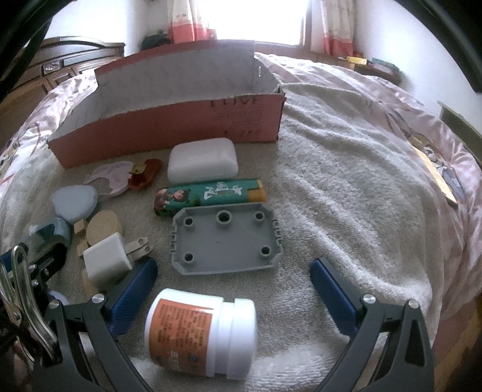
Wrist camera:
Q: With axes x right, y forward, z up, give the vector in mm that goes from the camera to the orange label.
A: (-19, 55, -44)
